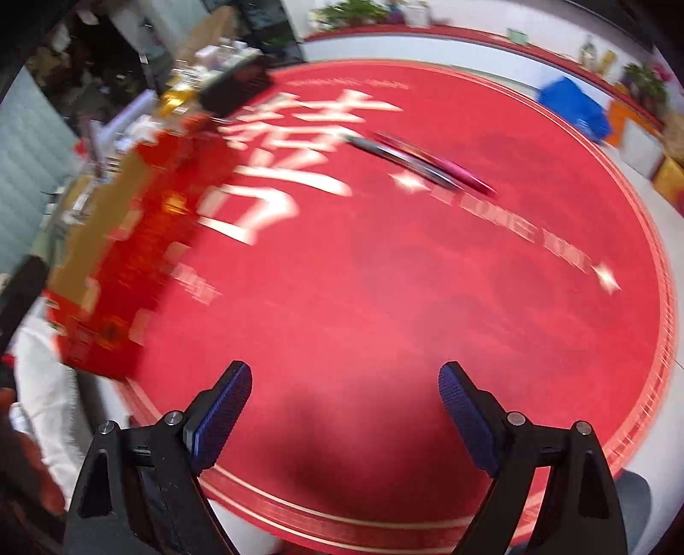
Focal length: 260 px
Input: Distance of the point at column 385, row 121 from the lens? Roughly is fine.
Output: 26 cm
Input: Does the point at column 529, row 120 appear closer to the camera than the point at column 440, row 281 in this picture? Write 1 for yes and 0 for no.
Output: 0
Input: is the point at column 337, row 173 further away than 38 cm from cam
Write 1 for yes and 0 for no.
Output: 0
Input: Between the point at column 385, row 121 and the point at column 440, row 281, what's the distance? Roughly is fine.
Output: 21 cm
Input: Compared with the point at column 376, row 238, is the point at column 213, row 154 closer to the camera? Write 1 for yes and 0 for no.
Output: 0
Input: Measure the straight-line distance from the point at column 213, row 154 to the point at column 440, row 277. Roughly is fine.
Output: 26 cm
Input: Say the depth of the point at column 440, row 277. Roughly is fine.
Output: 17 cm
